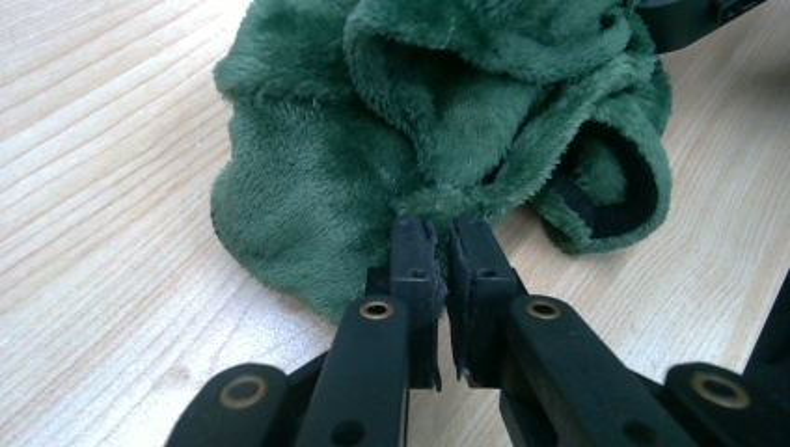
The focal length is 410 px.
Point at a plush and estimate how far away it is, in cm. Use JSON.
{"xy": [442, 108], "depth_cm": 12.3}
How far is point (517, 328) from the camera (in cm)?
6.4
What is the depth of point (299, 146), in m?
0.112
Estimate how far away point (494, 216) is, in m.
0.114
